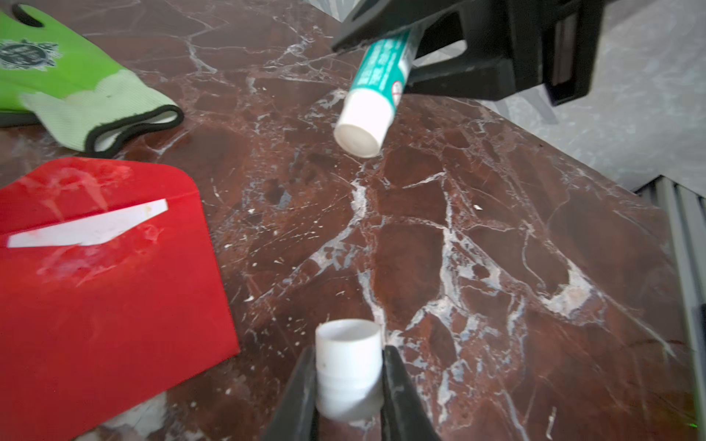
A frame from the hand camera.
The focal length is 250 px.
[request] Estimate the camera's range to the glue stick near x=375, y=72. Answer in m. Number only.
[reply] 0.105
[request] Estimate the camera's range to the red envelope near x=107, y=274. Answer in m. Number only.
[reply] 0.135
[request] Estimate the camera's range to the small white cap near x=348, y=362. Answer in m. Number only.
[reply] 0.067
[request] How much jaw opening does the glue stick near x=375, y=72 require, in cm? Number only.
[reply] 2.2
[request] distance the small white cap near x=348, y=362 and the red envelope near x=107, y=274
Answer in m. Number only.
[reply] 0.149
